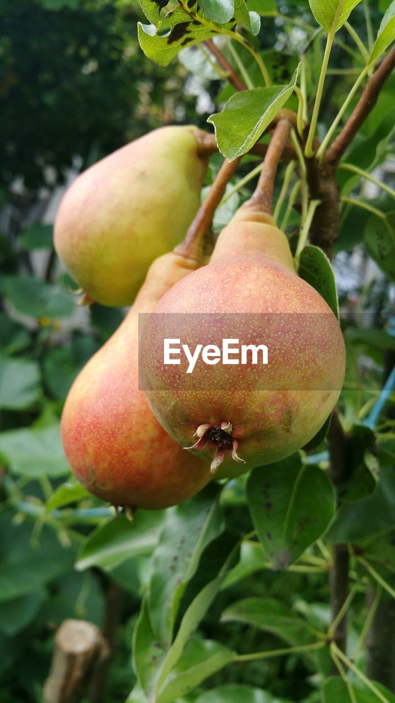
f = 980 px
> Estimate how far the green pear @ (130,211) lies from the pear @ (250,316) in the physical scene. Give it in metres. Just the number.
0.103
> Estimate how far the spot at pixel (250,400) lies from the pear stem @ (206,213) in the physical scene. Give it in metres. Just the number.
0.092
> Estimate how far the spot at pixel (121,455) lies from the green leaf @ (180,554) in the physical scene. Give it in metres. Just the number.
0.083
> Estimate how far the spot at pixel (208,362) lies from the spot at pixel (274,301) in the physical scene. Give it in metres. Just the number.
0.026
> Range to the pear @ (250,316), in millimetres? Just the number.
276
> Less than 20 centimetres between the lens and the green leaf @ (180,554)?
no
